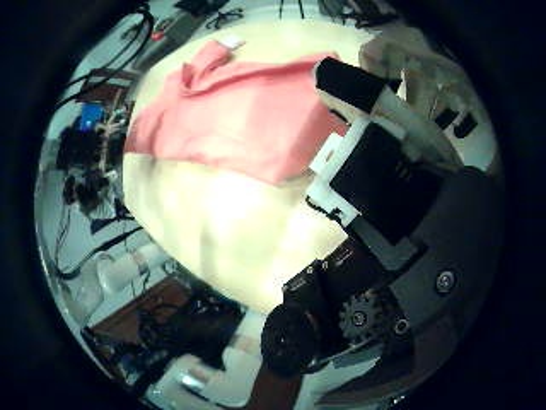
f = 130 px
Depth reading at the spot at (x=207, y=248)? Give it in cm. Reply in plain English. Looks like 28.5 cm.
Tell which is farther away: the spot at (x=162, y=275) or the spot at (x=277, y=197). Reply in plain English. The spot at (x=162, y=275) is further.
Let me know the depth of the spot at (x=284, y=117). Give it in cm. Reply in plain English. Roughly 18.4 cm.
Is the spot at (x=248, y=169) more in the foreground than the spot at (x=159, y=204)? yes
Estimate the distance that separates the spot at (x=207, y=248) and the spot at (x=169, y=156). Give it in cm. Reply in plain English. It comes to 23.1 cm.
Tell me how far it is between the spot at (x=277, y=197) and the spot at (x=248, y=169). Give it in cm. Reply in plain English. I'd say 6.9 cm.
